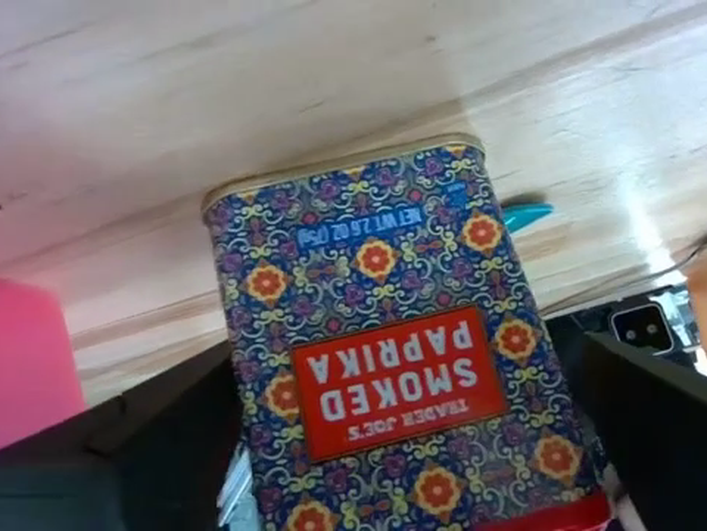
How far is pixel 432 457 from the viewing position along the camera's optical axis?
0.266 ft

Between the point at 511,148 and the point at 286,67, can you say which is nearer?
the point at 286,67

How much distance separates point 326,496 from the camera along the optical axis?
3.14 inches

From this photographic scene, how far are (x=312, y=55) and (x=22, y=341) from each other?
0.094 metres

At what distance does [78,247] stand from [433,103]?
3.49 inches

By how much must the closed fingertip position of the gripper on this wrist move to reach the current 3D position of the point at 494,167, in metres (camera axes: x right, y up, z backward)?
(0.023, 0.046, -0.017)

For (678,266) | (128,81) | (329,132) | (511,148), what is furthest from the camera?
(678,266)

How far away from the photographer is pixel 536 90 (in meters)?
0.097

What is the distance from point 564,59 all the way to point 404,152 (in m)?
0.036

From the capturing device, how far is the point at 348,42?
75 mm

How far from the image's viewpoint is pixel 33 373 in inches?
4.35

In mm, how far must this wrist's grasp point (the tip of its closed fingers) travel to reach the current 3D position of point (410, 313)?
23

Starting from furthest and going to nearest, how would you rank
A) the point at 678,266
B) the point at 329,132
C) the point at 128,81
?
the point at 678,266
the point at 329,132
the point at 128,81

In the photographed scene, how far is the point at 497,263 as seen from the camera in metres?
0.093

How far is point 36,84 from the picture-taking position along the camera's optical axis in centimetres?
7.0

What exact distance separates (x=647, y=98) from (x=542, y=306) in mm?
262

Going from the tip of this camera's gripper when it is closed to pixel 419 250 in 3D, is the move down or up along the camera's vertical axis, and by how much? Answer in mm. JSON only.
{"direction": "up", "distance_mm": 23}

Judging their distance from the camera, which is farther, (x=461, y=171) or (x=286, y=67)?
(x=461, y=171)

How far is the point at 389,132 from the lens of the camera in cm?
10.0

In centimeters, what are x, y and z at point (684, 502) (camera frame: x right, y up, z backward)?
(5.3, -3.8, -7.3)

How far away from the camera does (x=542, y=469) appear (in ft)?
0.264

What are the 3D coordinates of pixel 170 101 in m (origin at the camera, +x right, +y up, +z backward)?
(-0.030, 0.026, -0.078)

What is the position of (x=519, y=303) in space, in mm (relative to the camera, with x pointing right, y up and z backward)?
(32, -7, -90)

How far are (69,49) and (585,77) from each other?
3.62 inches

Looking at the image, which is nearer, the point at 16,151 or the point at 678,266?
the point at 16,151

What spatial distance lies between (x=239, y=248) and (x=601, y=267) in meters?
0.250

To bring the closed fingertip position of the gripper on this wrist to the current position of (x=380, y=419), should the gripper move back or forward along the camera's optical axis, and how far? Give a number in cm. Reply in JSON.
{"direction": "back", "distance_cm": 2.5}
